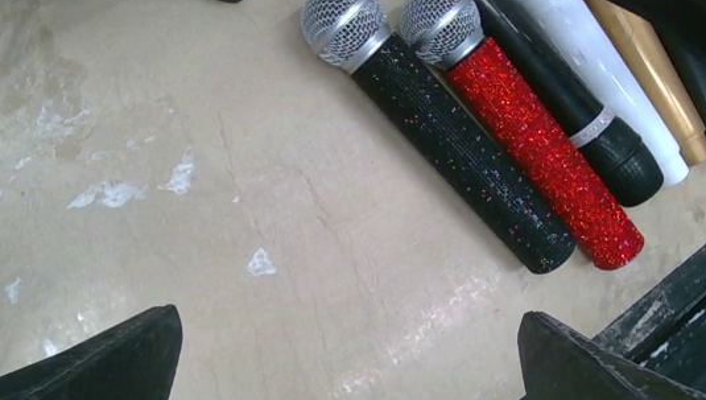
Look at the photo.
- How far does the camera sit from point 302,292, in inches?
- I'd say 14.0 in.
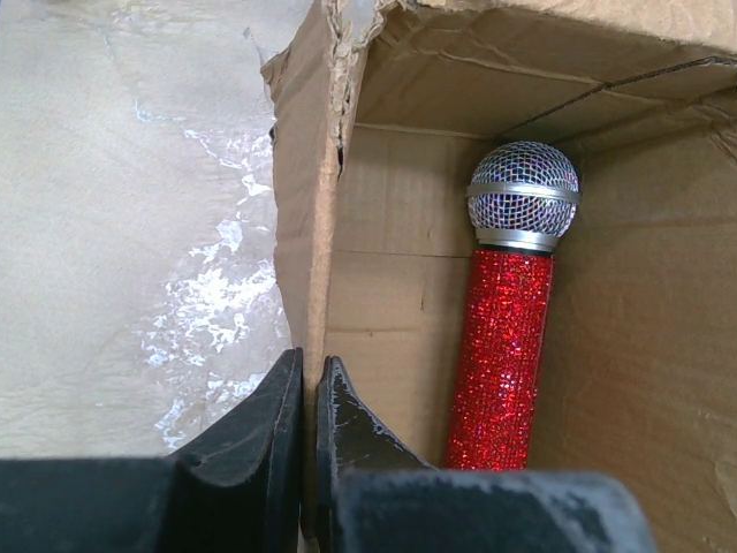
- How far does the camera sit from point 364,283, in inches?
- I'd say 10.1 in.
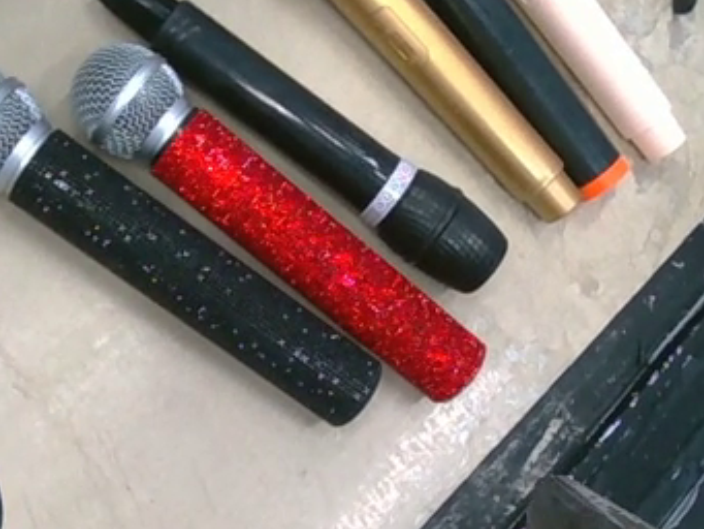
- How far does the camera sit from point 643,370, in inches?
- I'd say 20.5 in.
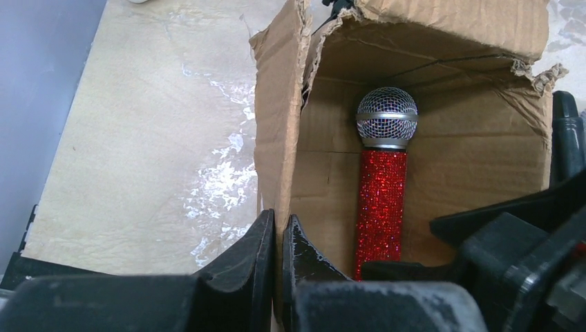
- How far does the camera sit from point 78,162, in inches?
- I'd say 12.4 in.
